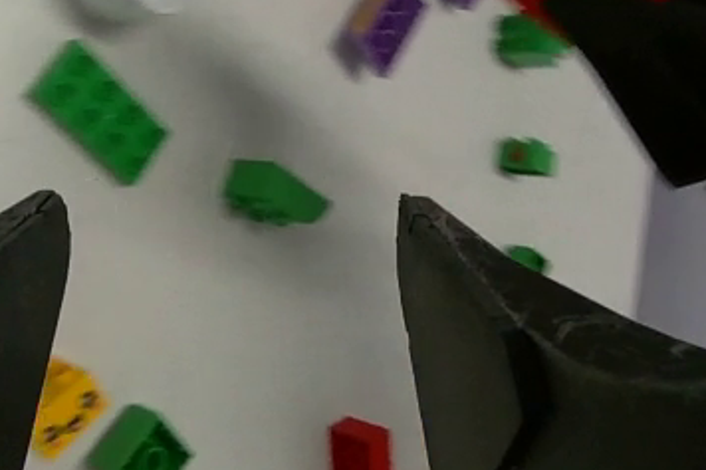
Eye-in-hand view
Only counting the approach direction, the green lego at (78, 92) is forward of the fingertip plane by 0.14 m.
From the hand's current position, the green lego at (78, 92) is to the left.
